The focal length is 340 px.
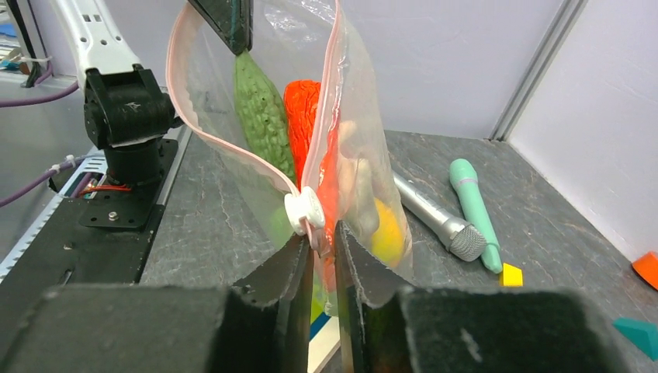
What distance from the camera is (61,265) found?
0.340m

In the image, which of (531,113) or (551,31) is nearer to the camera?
(551,31)

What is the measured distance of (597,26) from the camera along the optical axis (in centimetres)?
63.6

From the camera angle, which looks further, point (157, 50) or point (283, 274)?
point (157, 50)

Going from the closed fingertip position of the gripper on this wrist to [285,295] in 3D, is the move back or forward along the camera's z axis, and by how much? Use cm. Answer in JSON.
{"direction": "back", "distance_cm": 8.0}

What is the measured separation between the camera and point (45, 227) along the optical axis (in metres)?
0.371

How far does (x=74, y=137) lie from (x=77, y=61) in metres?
0.196

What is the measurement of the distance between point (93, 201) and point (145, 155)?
0.272 feet

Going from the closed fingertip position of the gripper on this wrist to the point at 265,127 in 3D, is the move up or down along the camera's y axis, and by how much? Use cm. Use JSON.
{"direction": "up", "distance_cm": 5.6}

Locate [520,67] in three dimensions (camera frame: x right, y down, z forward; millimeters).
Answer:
(440, -274, 758)

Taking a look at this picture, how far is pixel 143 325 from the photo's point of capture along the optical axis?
1.23 inches

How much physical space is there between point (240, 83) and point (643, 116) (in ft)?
2.198

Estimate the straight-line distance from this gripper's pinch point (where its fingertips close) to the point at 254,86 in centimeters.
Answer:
12.4

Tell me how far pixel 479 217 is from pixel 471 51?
41.9 centimetres

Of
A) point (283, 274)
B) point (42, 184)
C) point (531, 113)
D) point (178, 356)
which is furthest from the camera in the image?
point (531, 113)

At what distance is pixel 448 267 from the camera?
443mm

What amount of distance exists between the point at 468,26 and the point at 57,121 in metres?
0.776

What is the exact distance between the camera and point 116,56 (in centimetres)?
37.4

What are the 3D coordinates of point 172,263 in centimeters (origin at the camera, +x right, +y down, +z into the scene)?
(-17.2, 8.5, 37.2)

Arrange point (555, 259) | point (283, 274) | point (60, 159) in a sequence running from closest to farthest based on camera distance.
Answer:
1. point (283, 274)
2. point (60, 159)
3. point (555, 259)

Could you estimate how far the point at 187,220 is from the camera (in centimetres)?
42.5

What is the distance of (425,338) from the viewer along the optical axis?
0.101 feet

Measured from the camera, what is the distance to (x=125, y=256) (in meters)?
0.365

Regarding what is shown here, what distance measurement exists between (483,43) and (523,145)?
26.0cm

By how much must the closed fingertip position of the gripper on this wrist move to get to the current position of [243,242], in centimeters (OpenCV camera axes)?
(-10.3, 5.0, 26.6)

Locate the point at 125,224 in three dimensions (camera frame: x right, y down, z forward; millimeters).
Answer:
(-236, 44, 390)

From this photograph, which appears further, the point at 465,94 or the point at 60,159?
the point at 465,94
